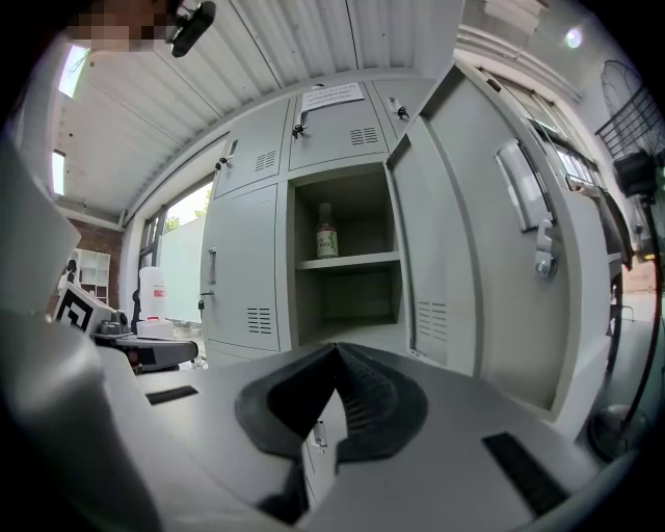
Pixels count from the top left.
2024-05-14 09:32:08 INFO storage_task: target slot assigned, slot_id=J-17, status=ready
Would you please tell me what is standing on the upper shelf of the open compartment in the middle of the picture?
A bottle with a label
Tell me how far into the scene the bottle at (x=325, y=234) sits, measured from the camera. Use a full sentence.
By my estimate, the bottle at (x=325, y=234) is 45.6 cm from the camera.
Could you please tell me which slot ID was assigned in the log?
J-17
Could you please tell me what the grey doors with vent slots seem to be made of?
They seem to be made of painted metal.
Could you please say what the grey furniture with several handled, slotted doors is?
A set of lockers
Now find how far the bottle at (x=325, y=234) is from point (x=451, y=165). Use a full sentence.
The Euclidean distance from point (x=451, y=165) to the bottle at (x=325, y=234) measures 35.0 cm.
